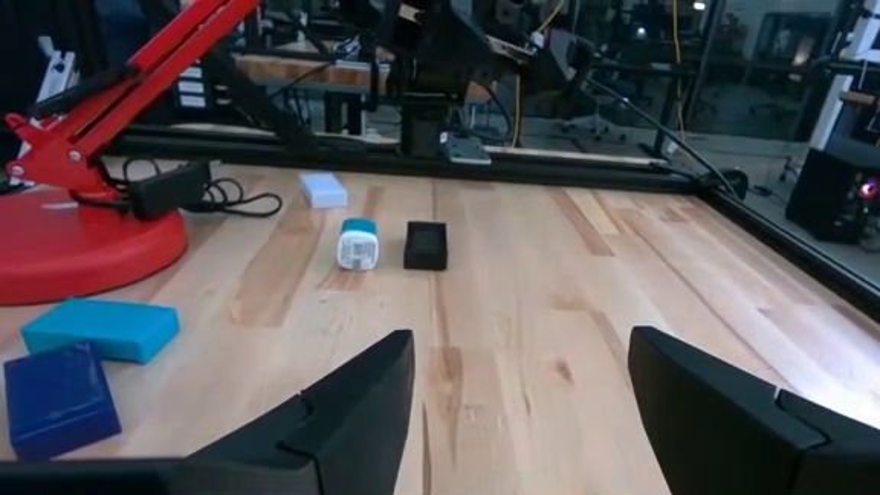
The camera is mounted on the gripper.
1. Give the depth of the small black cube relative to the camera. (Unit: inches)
15.6 inches
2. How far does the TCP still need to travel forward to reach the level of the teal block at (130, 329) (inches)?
5.6 inches
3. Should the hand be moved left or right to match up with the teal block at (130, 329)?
left
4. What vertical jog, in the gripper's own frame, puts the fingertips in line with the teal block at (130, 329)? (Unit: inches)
down: 2.6 inches
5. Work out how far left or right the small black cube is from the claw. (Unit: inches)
left: 2.4 inches
